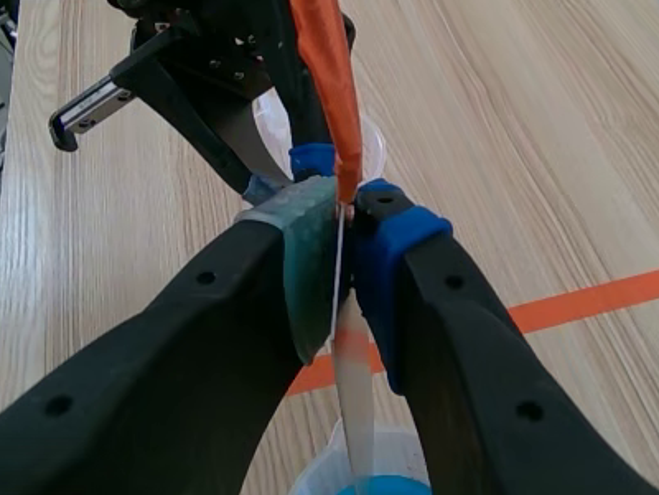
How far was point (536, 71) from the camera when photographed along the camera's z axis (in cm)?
54.3

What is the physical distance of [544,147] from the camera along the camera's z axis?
1.622 ft

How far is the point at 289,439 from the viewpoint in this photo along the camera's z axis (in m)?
0.387

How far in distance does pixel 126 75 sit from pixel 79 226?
0.262 metres

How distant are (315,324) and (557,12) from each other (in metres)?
0.569

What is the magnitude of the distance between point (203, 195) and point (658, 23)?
0.449 m

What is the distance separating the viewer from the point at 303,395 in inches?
15.74

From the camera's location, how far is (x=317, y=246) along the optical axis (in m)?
0.116

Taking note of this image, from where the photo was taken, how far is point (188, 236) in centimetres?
47.4

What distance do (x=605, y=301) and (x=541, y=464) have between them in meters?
0.391

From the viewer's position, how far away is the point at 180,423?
0.081 meters

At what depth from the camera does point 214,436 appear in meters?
0.090

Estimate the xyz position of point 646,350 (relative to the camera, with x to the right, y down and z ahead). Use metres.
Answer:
(0.201, 0.066, 0.394)

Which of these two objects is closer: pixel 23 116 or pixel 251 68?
pixel 251 68

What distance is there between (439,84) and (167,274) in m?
0.270

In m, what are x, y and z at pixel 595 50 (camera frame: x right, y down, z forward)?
(0.243, -0.180, 0.553)

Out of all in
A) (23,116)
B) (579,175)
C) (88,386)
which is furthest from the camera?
(23,116)

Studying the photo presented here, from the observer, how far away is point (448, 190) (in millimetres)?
479

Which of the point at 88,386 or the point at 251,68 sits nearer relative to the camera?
the point at 88,386

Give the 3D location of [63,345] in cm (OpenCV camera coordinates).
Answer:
(-16.6, 6.1, 43.4)

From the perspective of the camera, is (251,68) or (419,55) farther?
(419,55)

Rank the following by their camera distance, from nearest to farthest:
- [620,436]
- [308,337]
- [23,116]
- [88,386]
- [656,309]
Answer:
[88,386] → [308,337] → [620,436] → [656,309] → [23,116]

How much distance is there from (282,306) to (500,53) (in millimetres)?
515
